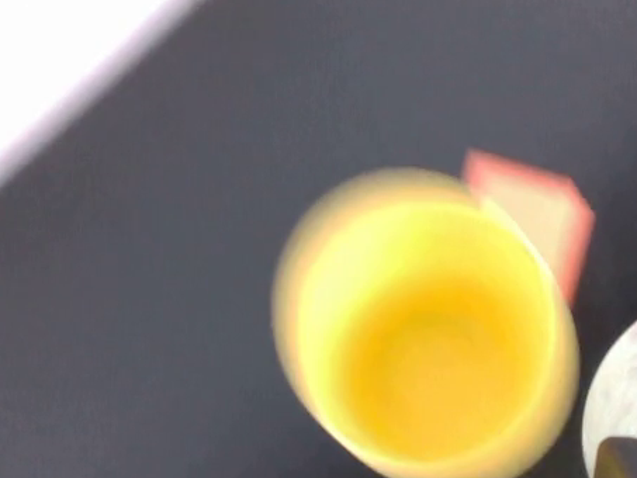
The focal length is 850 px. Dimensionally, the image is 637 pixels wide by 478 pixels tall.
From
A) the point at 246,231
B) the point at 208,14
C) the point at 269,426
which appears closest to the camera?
the point at 269,426

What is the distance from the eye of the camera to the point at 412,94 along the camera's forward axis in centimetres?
37.8

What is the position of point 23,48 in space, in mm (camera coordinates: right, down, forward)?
(-123, -79, 369)

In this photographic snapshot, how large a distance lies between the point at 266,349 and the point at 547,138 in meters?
0.147

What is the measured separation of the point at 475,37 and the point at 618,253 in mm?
116

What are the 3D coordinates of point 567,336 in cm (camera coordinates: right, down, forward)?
(9.7, 3.8, 33.0)

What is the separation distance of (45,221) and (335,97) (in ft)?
0.459

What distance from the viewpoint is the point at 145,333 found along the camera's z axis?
14.24 inches

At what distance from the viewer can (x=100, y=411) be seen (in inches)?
13.93

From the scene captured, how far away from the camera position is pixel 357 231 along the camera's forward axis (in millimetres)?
257

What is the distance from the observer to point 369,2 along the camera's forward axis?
39.9 cm

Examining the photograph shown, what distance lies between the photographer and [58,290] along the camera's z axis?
37.5 centimetres

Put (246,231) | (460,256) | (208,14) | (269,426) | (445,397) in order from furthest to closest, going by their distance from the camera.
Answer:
(208,14) > (246,231) > (269,426) > (445,397) > (460,256)

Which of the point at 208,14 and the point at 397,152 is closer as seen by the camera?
the point at 397,152

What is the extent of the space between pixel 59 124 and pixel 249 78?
0.090 meters

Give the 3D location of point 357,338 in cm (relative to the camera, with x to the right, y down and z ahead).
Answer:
(1.4, 3.4, 29.3)

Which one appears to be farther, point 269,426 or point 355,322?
point 269,426

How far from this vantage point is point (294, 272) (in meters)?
0.359

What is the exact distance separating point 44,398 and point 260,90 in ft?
0.535

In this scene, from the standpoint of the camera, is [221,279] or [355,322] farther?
[221,279]

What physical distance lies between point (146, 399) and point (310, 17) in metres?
0.187

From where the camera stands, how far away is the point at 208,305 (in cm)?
36.1

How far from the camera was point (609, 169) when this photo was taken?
1.155ft
